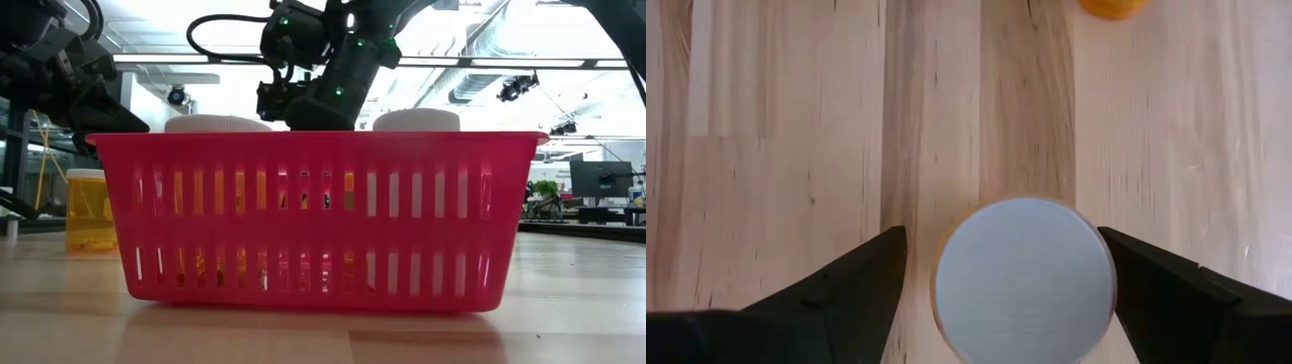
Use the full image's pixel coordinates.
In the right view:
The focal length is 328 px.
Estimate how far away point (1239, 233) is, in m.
0.151
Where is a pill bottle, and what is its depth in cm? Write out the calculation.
Location: (1025, 278)
Edges: (933, 280), (1116, 280)
Size in the image = 1116 - 933 = 183 px
Real size ≈ 4.6 cm
Distance = focal length · real size / size in the image = 328 · 4.6 / 183 = 8.2 cm
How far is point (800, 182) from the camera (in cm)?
14.5
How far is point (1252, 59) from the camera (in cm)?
15.6
